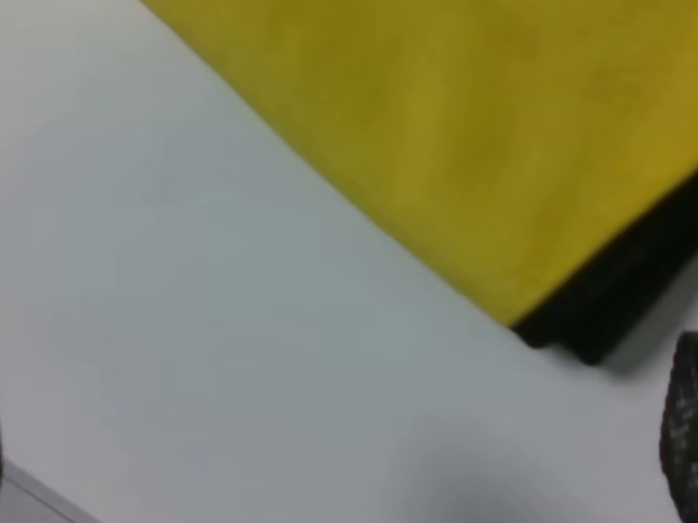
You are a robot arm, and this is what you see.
Operator: Determine whether the gripper is lined up with the yellow plush towel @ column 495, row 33 to a tolerance of 3 centimeters. Answer in JSON.
Robot: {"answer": false}
Operator: Is the yellow plush towel still farther away than 6 centimeters along the line the tool tip is pointing? Answer in JSON.
Robot: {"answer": true}
